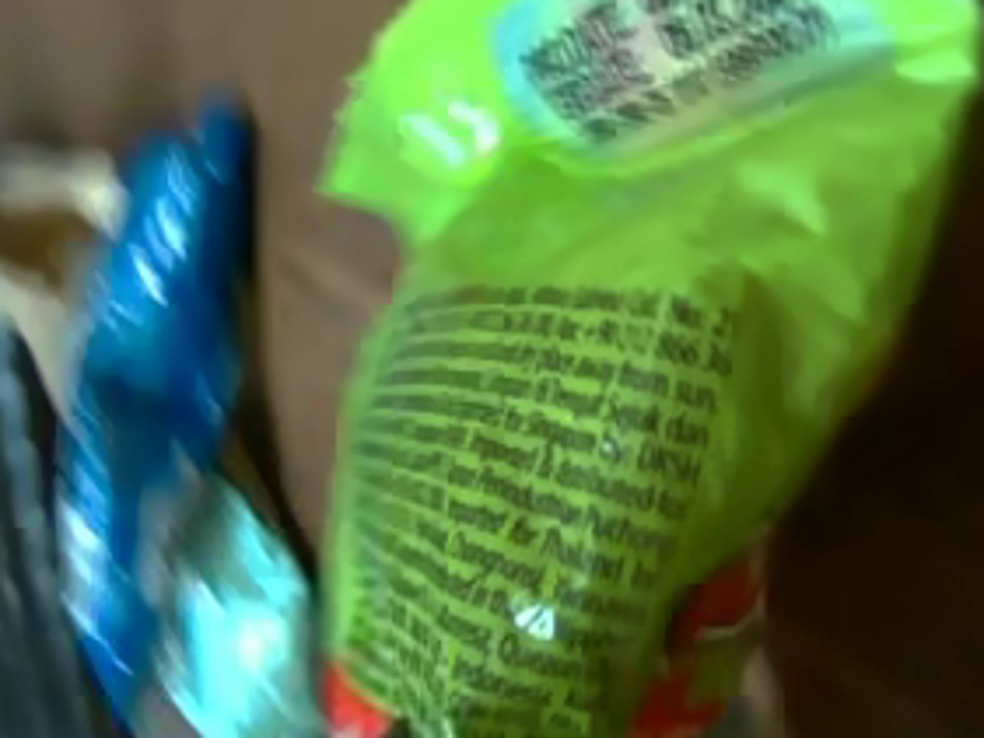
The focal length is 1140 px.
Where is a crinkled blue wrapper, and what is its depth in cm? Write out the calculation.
Location: (159, 369)
Opposite edges: (105, 690), (198, 117)
Size in pixels = sqrt((198 - 105)^2 + (690 - 117)^2) = 580 px
Actual size ≈ 18.4 cm
Depth = focal length * actual size / size in pixels = 1140 * 18.4 / 580 = 36.2 cm
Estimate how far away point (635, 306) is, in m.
0.081
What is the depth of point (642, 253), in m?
0.084
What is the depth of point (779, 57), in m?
0.081
